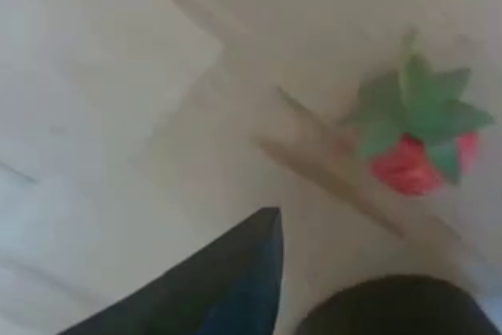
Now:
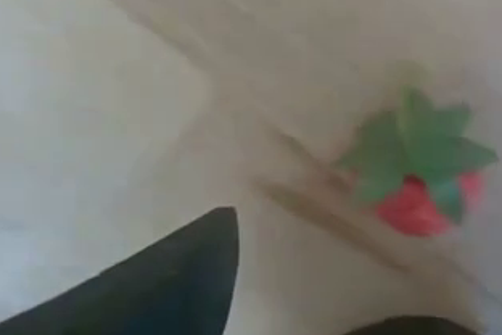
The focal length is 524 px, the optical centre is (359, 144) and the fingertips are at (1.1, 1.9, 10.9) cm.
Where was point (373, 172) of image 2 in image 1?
[372, 131]
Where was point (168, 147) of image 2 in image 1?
[175, 107]
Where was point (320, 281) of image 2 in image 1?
[319, 238]
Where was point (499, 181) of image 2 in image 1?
[495, 142]
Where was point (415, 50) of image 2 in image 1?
[415, 16]
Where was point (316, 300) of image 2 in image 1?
[312, 256]
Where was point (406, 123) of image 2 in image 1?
[406, 85]
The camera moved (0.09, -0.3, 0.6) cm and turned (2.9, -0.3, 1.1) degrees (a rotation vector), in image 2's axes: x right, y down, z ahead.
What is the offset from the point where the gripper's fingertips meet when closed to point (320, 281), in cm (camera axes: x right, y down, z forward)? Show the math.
Match in image 1: (319, 238)
Lens distortion: small
Without the rotation = (319, 238) rotated by (-2.9, 0.3, -1.1) degrees = (323, 266)
Parallax in y = 266 - 281 = -15 px
Pixels from centre = 266 - 144 = 122 px
Depth = (focal length * move down - pixels from centre * move ahead) / parallax = (524 * (-0.3) - 122 * 0.6) / (-15) = (-157.2 - 73.2) / (-15) = -230.4 / (-15) = 15.4 cm
Right of the camera = (x - centre x) * depth / focal length = (320 - 359) * 15.4 / 524 = -1.1 cm
Down from the camera = (y - centre y) * depth / focal length = (281 - 144) * 15.4 / 524 = 4.0 cm
Offset = (right, down, depth) - fingertips = (-1.1, 4.0, 15.4) - (1.1, 1.9, 10.9) = (-2.2, 2.1, 4.5) cm
Is that point where the fingertips would close? no
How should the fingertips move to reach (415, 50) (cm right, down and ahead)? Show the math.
Match in image 1: (415, 16)
Lens distortion: small
Without the rotation = (415, 16) rotated by (-2.9, 0.3, -1.1) degrees = (415, 43)
Parallax in y = 43 - 50 = -7 px, too small to triangulate
Estimated depth: about 13.1 cm
Right of the camera = (x - centre x) * depth / focal length = (415 - 359) * 13.1 / 524 = 1.4 cm
Down from the camera = (y - centre y) * depth / focal length = (50 - 144) * 13.1 / 524 = -2.3 cm
Offset = (right, down, depth) - fingertips = (1.4, -2.3, 13.1) - (1.1, 1.9, 10.9) = (0.3, -4.2, 2.2) cm
Is that point where the fingertips would close? no
